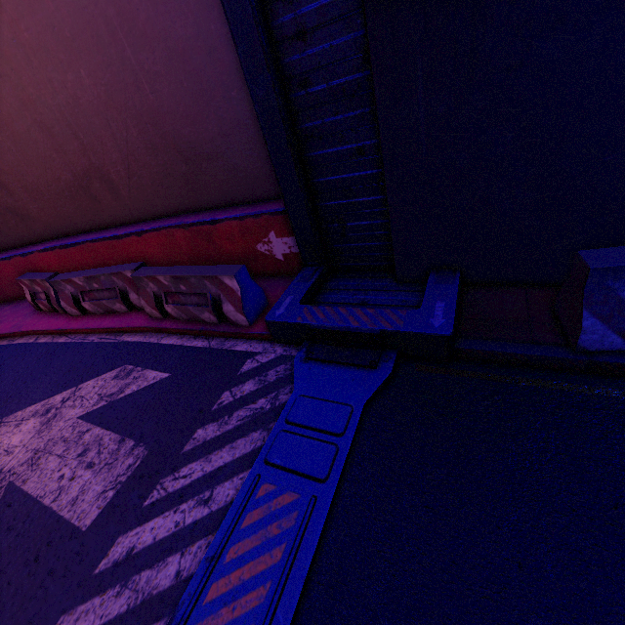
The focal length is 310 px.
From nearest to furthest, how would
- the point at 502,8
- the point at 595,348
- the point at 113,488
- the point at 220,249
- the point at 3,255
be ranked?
the point at 502,8, the point at 595,348, the point at 113,488, the point at 220,249, the point at 3,255

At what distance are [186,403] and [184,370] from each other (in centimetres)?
71

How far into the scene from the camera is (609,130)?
2842mm

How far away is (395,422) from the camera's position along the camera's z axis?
3203 millimetres

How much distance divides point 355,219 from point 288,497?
3.75m

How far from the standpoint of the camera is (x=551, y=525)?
2258 millimetres

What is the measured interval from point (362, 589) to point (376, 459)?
0.96 metres

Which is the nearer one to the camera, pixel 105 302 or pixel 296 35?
pixel 296 35

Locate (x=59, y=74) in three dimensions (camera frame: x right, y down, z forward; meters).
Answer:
(-4.50, -4.22, 5.54)

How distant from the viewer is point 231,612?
89.7 inches

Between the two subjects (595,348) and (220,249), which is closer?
(595,348)

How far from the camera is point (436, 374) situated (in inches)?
139

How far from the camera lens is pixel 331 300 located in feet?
16.0

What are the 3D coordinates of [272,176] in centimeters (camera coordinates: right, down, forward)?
(-69, -238, 546)

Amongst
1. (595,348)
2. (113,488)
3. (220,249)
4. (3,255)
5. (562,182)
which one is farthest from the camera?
(3,255)

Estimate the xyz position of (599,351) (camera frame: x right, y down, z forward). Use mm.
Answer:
(2769, 373, 3020)

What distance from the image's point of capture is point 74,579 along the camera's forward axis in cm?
281

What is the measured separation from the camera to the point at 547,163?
3.17 meters

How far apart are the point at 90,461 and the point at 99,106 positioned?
6.02m

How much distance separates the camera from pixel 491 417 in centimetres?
299

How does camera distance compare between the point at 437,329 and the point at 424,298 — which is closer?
the point at 437,329

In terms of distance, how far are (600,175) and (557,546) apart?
10.8 feet

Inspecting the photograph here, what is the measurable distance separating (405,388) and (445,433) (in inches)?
25.1
